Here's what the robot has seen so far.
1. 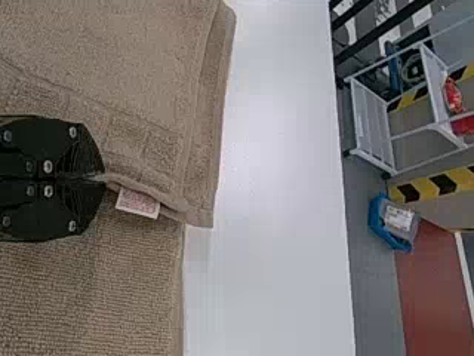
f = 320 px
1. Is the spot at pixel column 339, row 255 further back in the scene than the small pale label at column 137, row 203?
yes
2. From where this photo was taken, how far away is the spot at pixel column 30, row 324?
Its depth is about 0.17 meters.
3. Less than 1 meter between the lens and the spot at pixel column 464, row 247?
no
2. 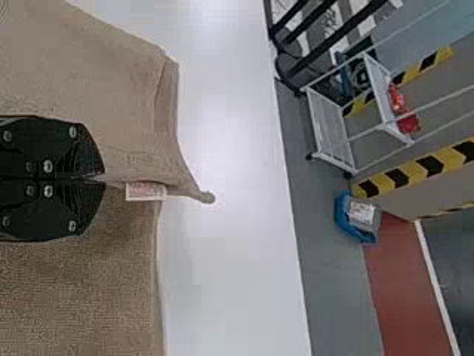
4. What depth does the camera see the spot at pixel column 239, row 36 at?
Approximately 0.54 meters.
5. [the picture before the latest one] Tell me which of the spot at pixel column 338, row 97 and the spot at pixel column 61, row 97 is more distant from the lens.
I think the spot at pixel column 338, row 97.
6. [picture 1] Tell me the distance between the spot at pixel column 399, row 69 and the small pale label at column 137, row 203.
Approximately 2.57 meters.
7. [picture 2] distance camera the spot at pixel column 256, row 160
About 0.44 meters from the camera.
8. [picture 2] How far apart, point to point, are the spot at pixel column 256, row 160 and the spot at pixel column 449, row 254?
It comes to 3.16 meters.
